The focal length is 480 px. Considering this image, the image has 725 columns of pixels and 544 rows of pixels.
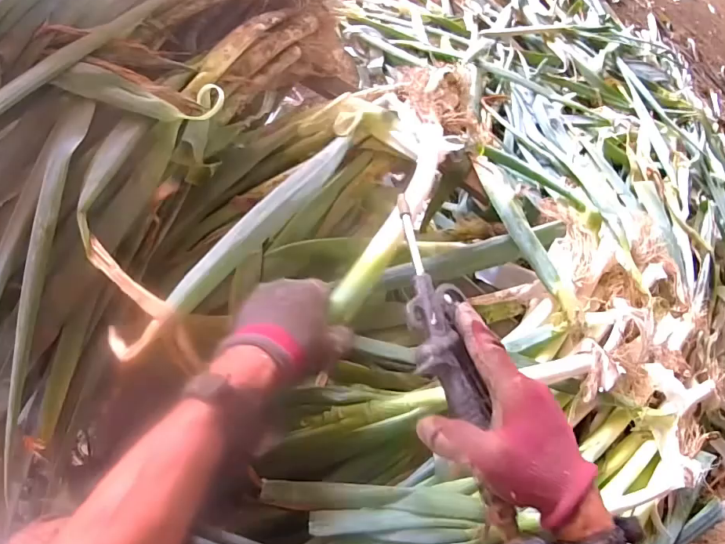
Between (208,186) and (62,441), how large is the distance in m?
0.32

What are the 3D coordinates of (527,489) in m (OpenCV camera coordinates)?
(0.112, 0.133, 0.274)

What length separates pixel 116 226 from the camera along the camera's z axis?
0.39 m

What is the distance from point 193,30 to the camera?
0.55 m

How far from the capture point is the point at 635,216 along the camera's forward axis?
668 millimetres

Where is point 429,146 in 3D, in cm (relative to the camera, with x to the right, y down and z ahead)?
(8.3, -15.0, 55.8)

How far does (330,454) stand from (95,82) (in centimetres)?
44.5

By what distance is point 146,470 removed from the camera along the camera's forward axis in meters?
0.25

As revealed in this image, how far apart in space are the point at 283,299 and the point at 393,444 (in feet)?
0.65

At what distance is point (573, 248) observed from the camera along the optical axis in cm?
59.5

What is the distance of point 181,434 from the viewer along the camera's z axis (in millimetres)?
278

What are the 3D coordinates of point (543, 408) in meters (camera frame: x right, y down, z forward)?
(0.125, 0.086, 0.300)

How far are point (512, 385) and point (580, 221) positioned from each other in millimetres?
402

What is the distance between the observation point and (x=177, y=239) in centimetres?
50.2

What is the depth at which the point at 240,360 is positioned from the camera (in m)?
0.33

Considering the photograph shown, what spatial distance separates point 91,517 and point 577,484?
30.7 centimetres

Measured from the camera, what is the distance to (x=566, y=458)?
11.05 inches
